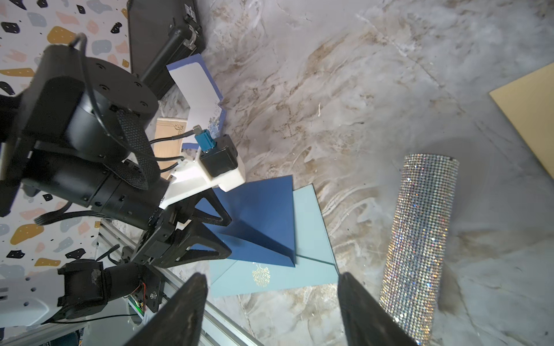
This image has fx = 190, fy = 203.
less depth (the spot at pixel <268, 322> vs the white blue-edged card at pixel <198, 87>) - The spot at pixel <268, 322>
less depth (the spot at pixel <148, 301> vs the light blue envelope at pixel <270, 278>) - The light blue envelope at pixel <270, 278>
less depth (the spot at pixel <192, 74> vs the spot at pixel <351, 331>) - The spot at pixel <351, 331>
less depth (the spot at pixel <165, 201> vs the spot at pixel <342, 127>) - The spot at pixel <165, 201>
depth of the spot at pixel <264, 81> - 12.5 inches
